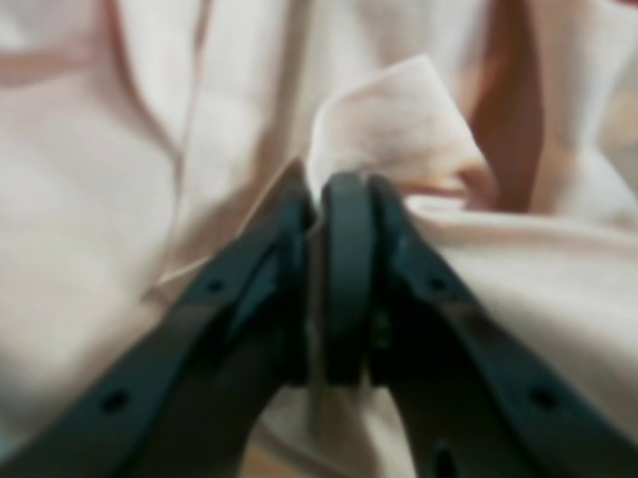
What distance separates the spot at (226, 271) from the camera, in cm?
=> About 8.7 cm
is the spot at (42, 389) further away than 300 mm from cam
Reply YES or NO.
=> NO
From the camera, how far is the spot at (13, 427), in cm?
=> About 13.0 cm
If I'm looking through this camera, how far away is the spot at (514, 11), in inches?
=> About 5.1 in
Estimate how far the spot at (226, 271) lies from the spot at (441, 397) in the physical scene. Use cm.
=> About 4.2 cm
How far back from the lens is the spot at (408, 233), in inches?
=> About 3.8 in
